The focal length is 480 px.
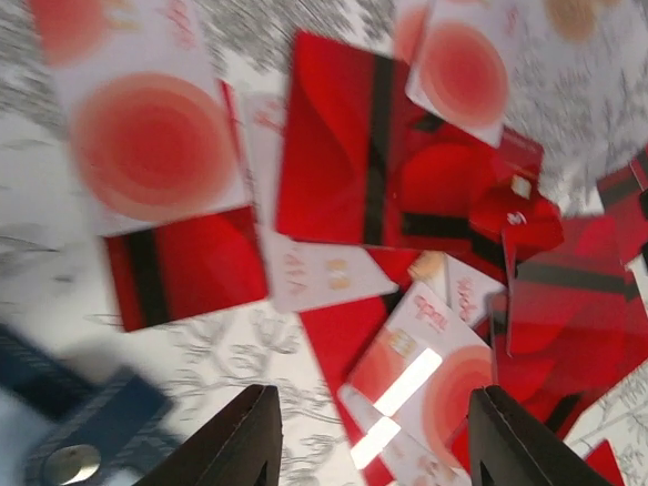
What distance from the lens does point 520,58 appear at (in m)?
0.243

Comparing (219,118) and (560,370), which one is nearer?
(219,118)

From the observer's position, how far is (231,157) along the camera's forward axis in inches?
7.31

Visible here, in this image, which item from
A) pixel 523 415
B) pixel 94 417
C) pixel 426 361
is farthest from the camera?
pixel 426 361

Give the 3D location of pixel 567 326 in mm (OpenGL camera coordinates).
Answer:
(125, -43, -236)

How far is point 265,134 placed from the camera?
191mm

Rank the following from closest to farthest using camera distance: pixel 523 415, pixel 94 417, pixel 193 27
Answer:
pixel 523 415 → pixel 94 417 → pixel 193 27

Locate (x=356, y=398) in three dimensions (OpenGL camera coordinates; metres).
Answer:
(0.014, -0.064, -0.197)

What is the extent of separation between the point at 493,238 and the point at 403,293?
56 mm

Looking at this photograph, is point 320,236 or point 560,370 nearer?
point 320,236

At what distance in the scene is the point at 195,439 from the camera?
0.240 ft

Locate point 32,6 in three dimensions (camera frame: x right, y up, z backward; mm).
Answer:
(-96, 79, -167)

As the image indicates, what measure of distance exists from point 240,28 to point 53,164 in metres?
0.085

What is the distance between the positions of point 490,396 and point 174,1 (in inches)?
6.93

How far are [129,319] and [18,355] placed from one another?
0.032m

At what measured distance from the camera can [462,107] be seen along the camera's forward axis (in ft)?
0.735

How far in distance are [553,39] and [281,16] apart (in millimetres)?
156

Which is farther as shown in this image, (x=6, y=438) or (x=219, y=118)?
(x=219, y=118)

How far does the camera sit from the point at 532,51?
24.6 centimetres

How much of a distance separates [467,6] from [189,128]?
15.1 cm

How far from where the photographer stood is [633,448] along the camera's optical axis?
25.3 centimetres

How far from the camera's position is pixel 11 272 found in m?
0.160

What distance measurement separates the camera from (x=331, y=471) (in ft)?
0.628
